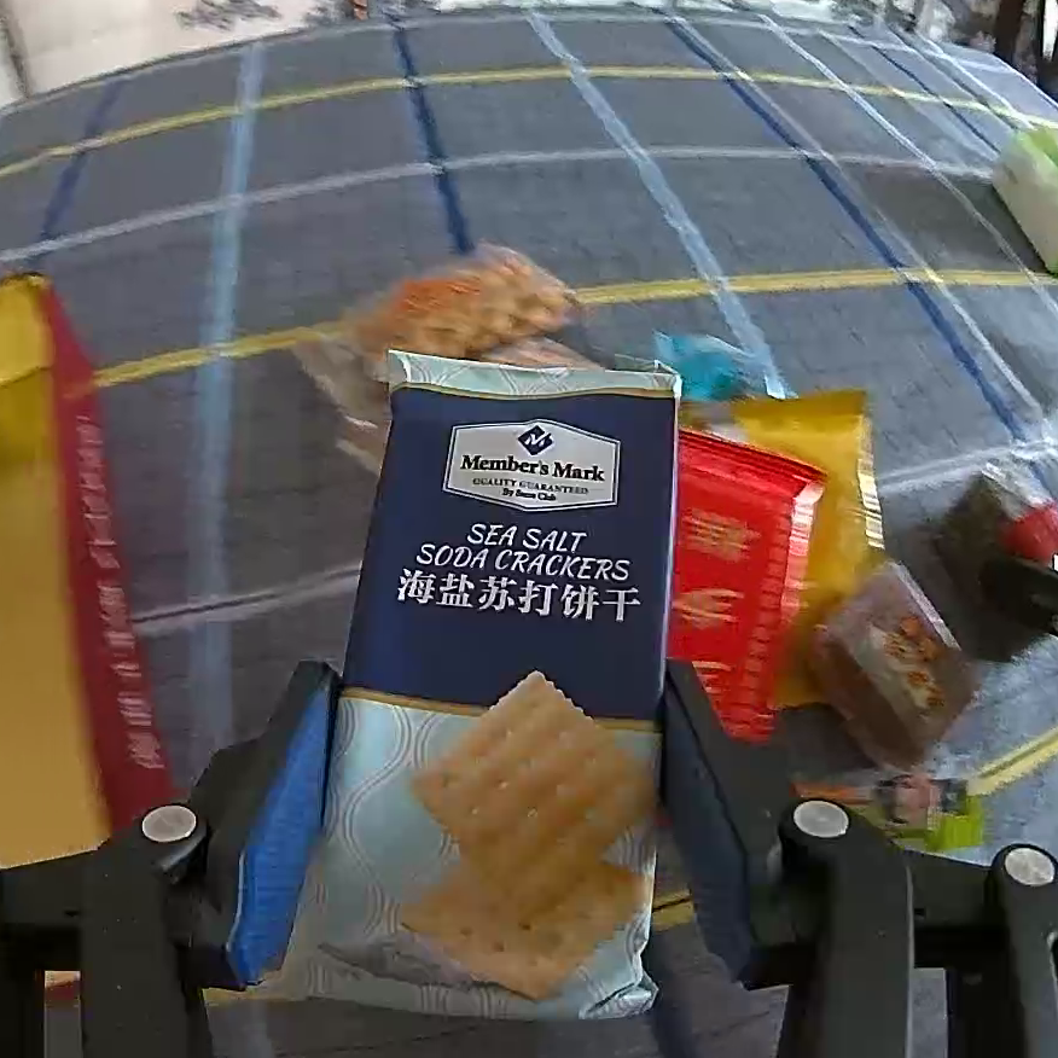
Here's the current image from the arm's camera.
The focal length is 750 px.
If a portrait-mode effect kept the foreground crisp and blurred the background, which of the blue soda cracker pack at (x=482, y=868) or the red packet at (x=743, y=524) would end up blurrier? the red packet
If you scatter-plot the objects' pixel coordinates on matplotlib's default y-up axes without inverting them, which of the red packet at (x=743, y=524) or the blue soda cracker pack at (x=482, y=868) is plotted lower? the red packet
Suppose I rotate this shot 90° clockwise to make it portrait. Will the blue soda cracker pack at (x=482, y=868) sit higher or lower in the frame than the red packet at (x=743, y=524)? higher
